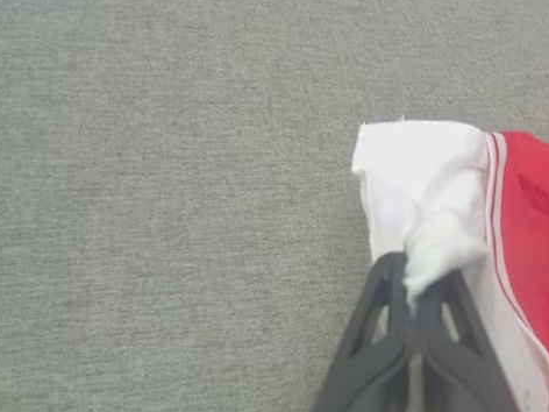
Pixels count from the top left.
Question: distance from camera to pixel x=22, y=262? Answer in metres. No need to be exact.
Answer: 0.22 m

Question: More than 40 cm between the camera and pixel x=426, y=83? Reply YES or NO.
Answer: NO

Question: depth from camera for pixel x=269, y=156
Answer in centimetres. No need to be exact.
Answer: 25 cm

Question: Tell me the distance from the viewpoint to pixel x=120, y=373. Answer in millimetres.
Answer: 199 mm

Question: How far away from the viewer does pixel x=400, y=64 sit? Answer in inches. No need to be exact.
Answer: 12 in

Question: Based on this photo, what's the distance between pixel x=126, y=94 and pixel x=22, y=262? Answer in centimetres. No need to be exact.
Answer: 8 cm

